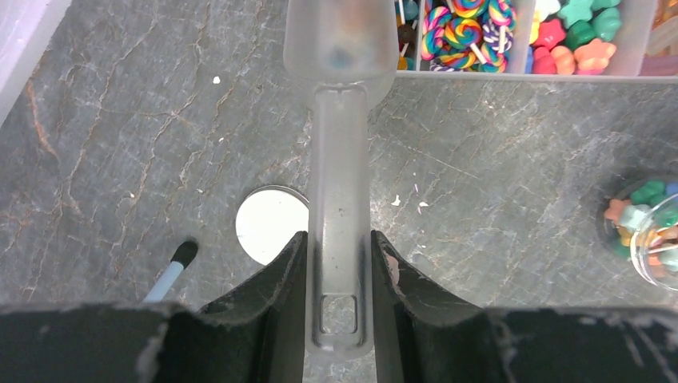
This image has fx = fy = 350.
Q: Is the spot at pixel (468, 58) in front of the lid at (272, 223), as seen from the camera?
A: yes
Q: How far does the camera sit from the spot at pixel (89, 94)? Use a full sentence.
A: The spot at pixel (89, 94) has a depth from the camera of 343 mm.
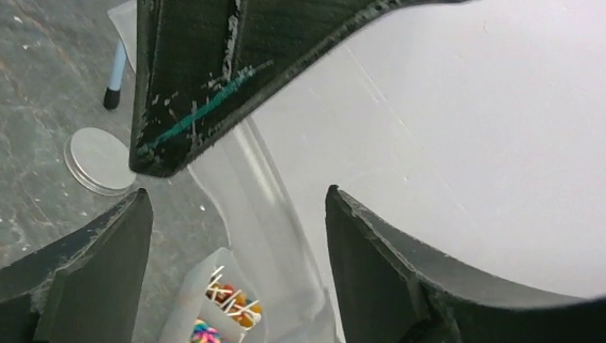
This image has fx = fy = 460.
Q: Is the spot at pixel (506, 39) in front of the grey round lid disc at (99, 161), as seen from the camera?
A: no
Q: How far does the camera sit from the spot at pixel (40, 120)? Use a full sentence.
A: The spot at pixel (40, 120) has a depth from the camera of 449 mm.
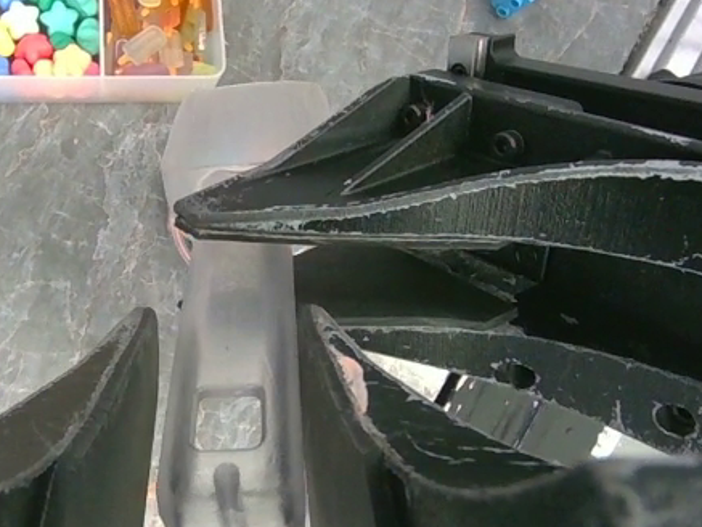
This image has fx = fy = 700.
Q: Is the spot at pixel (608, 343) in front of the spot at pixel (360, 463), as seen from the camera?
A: no
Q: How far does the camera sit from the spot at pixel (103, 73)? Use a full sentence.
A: The spot at pixel (103, 73) has a depth from the camera of 380 mm.
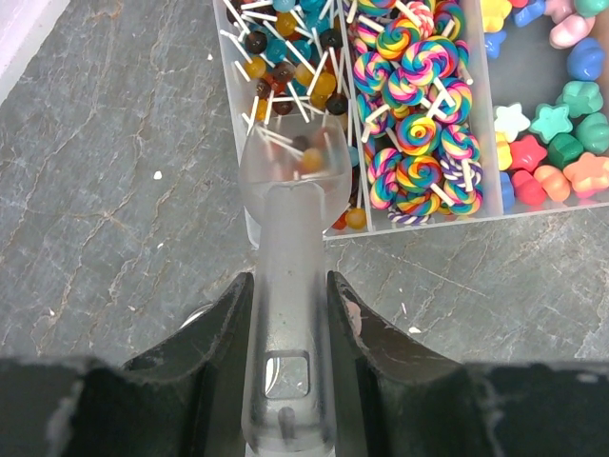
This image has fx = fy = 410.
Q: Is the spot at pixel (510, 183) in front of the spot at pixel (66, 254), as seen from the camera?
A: yes
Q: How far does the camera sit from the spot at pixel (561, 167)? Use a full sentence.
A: The spot at pixel (561, 167) has a depth from the camera of 249 mm.
